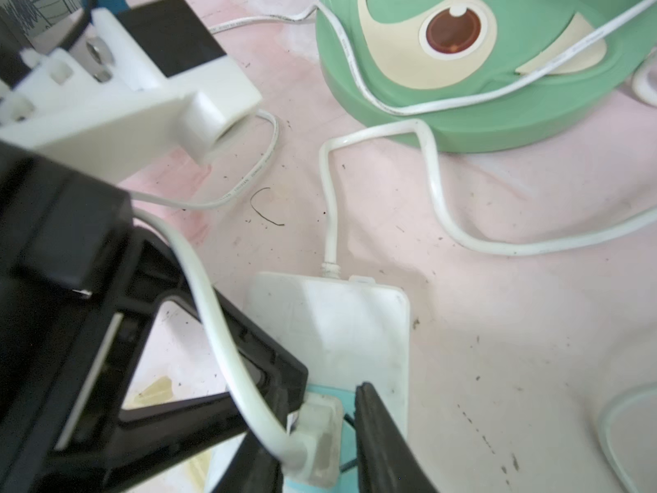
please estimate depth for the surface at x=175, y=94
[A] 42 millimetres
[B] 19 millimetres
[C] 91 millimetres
C
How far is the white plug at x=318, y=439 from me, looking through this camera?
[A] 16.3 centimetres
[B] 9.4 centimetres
B
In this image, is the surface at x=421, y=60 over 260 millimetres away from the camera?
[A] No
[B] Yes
A
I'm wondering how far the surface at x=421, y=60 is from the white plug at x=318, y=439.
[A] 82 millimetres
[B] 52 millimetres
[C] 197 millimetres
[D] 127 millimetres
C
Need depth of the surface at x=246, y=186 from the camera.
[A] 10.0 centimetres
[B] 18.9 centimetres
B
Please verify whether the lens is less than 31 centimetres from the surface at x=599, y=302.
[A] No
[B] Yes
B
